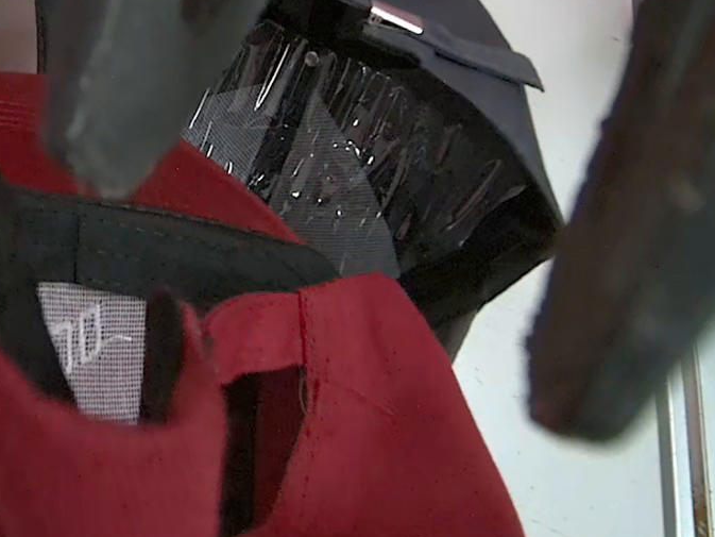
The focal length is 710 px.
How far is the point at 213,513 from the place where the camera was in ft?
0.249

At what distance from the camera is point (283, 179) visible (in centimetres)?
34.8

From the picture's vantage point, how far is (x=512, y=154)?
0.257 metres

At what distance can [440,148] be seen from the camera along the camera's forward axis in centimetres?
30.2
